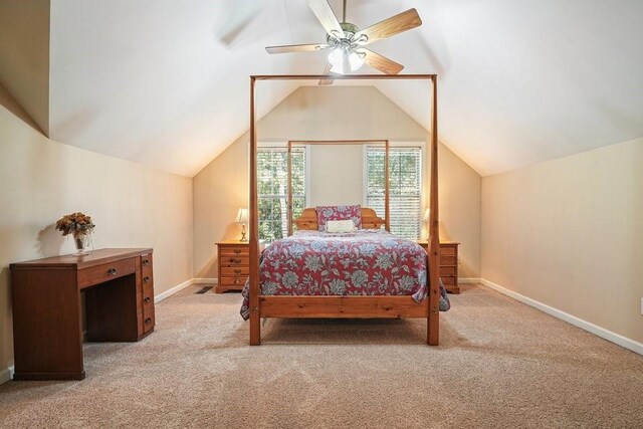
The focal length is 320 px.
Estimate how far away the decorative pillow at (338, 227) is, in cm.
440.6
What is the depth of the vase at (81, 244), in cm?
246.5
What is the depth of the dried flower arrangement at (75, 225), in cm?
240.6
